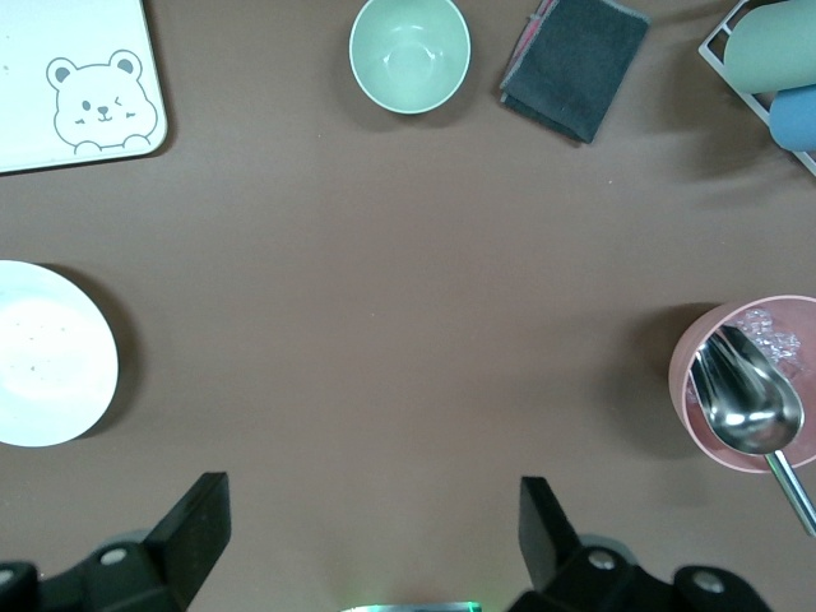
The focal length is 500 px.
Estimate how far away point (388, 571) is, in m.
0.665
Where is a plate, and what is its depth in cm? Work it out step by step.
Location: (58, 347)
Opposite edges: (59, 276), (59, 443)
Size in the image = 443 − 276 = 167 px
Real size ≈ 20.5 cm
Depth = focal length × real size ÷ size in the image = 500 × 20.5 ÷ 167 = 61.4 cm
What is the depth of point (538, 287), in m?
0.589
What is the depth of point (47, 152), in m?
0.551
